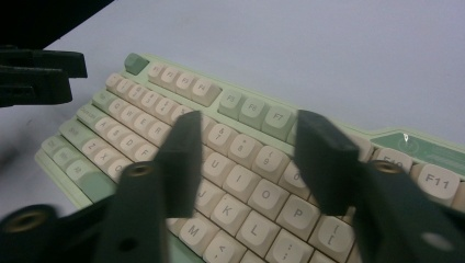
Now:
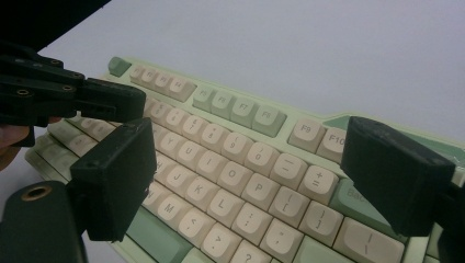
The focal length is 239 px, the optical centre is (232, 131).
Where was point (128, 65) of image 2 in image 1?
[146, 62]
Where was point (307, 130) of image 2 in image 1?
hidden
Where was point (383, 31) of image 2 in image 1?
[428, 34]
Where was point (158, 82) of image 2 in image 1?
[179, 83]
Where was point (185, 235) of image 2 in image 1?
out of view
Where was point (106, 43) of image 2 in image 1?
[121, 37]
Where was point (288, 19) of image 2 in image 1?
[319, 17]
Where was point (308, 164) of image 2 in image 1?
hidden
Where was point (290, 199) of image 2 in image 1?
[336, 231]
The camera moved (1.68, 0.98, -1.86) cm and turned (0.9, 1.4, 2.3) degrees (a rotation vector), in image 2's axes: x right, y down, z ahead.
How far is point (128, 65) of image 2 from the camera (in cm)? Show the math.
Same point in image 1: (146, 62)
Lens distortion: small
Without the rotation = (146, 62) rotated by (-0.9, -1.4, -2.3) degrees = (137, 69)
Disparity in x = 137 - 128 = 9 px, too small to triangulate
Depth by eye ≈ 25.1 cm
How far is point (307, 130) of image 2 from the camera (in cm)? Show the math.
Same point in image 1: hidden, so can't triangulate
Depth by eye ≈ 14.8 cm
